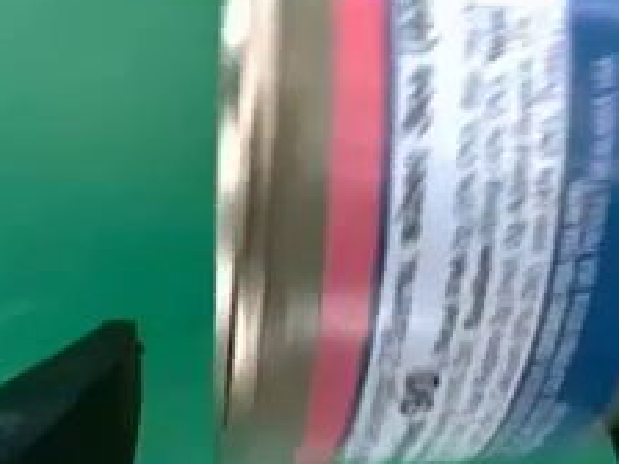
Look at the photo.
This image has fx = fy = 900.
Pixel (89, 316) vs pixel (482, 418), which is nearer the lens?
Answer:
Pixel (482, 418).
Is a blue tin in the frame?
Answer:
Yes.
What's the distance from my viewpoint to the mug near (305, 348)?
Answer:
No mug in this image.
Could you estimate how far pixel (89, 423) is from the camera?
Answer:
~8.8 centimetres.
